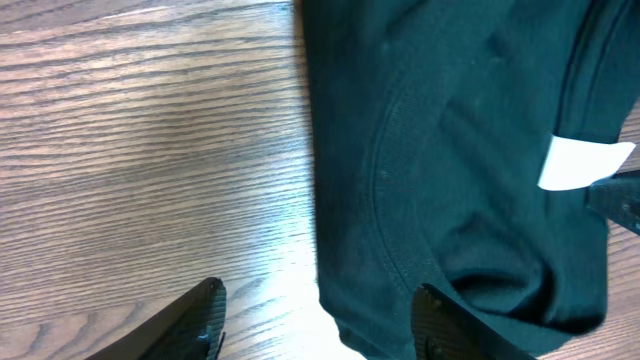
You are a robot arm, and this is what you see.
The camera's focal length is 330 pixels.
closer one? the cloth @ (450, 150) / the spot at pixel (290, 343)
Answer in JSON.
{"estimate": "cloth @ (450, 150)"}
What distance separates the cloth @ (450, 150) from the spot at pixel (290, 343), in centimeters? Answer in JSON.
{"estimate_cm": 18.0}
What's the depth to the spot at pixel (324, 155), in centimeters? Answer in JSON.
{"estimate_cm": 18.6}
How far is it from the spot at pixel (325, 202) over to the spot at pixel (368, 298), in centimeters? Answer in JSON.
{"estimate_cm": 6.8}
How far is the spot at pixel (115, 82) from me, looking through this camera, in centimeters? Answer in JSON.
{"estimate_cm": 16.3}
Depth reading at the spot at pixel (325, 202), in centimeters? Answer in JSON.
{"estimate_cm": 19.7}
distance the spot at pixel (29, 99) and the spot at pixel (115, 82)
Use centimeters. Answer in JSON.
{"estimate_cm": 4.3}
